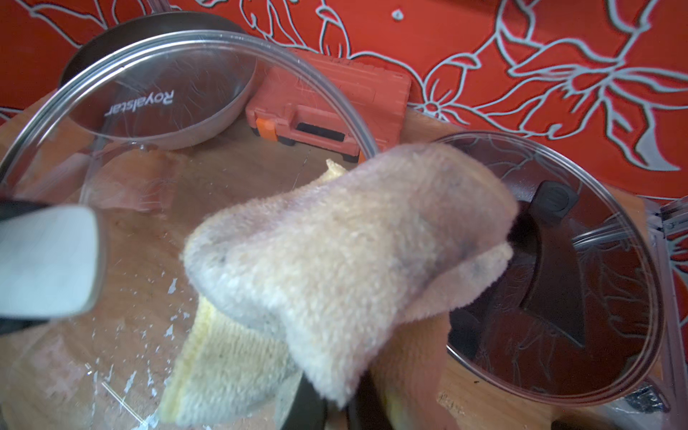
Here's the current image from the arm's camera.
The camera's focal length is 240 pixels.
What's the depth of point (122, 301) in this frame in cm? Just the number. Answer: 32.4
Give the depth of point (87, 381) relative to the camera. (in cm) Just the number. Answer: 28.5
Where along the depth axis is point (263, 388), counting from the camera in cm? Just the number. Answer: 8.3
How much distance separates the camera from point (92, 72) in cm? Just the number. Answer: 16.1
